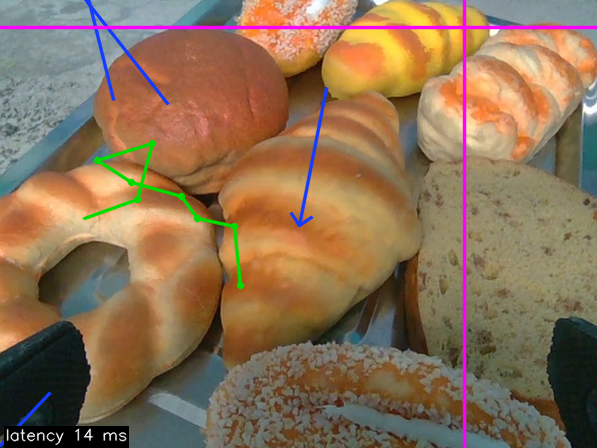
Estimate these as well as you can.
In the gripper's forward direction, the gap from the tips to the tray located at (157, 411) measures 38mm.
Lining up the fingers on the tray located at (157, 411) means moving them 54mm to the left and 72mm down.
